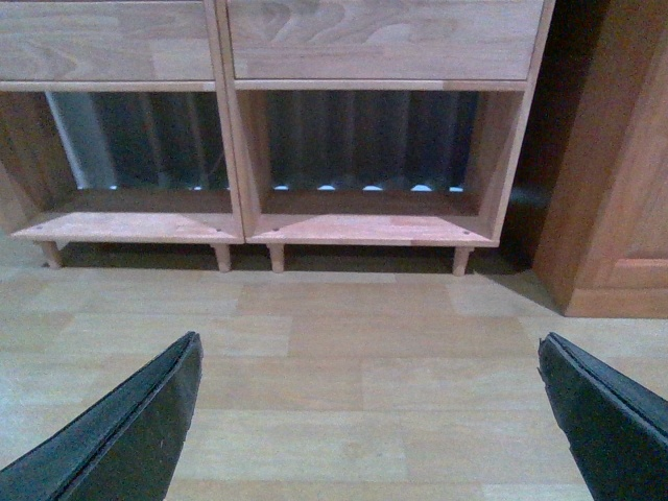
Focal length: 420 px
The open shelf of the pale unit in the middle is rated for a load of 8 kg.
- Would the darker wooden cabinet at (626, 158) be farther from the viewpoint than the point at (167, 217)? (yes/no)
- No.
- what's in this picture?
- Two pale wooden units on short legs stand side by side on a wood-look floor, with a darker wooden piece of furniture to their right.
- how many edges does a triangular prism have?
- Nine edges
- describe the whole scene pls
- It's a low view across a light wood-look floor towards two pale wooden units with open lower shelves, which look empty. A reddish-brown wooden piece stands on the right, and dark, ribbed material shows through the open backs. Two dark gripper fingers come in from the lower left and right.
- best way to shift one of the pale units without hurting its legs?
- Lift it, don't drag it.
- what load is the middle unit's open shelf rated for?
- It's rated for 8 kg.
